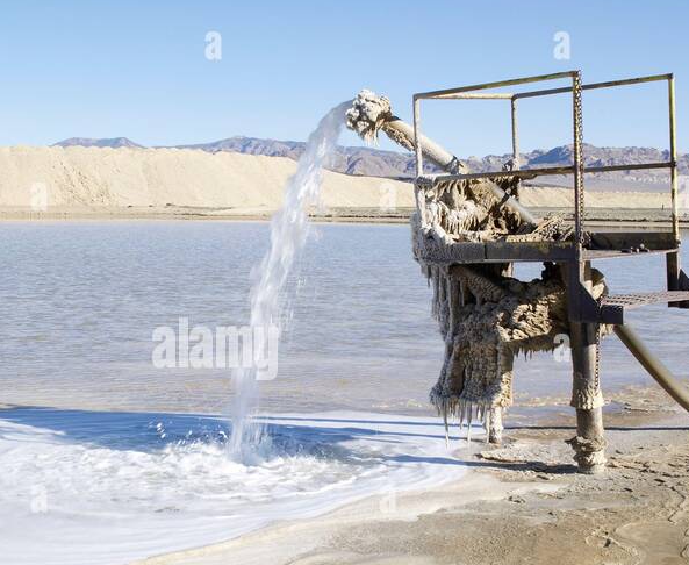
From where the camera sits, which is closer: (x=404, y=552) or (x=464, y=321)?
(x=404, y=552)

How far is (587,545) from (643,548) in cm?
39

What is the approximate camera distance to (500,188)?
12.2 metres

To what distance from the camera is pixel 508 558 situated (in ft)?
29.0

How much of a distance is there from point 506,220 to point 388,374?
20.2 ft

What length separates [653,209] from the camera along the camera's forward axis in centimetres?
7798

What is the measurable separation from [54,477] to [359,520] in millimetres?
3155

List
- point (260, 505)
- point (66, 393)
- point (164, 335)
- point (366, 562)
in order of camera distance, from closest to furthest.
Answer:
point (366, 562) → point (260, 505) → point (66, 393) → point (164, 335)

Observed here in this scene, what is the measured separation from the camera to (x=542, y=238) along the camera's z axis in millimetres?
11649

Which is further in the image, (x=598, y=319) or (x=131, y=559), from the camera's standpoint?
(x=598, y=319)

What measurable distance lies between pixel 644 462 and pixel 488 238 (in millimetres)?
2725

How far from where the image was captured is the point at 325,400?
15.9 m

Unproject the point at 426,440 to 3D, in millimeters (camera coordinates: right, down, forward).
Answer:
(899, 1724, 13363)

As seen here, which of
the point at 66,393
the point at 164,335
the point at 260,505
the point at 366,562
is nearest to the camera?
the point at 366,562

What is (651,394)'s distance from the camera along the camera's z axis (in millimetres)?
16418

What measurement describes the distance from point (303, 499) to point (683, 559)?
3347 mm

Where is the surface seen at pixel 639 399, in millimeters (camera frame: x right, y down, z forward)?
(3778, 1524, 16083)

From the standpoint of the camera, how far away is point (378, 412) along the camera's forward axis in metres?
15.1

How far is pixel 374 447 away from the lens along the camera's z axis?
1296cm

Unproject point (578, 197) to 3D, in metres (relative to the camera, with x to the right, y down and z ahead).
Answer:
(1.96, -0.71, 10.72)

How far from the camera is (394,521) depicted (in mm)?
9831

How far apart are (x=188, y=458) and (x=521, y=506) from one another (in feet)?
11.6
